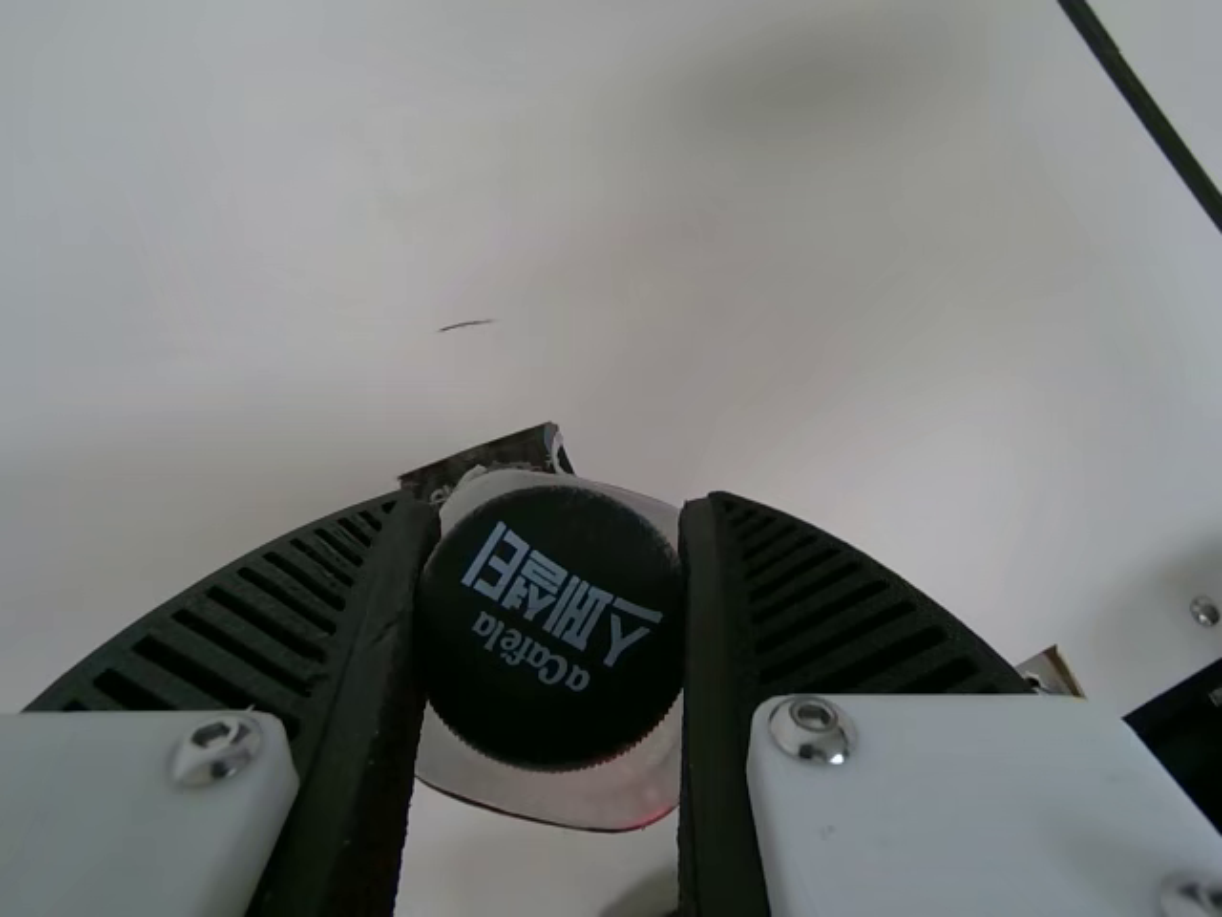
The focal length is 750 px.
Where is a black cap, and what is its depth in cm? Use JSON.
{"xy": [548, 602], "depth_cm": 10.3}
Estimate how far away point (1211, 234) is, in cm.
41.6
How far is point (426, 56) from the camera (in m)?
0.38
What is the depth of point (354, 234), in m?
0.35
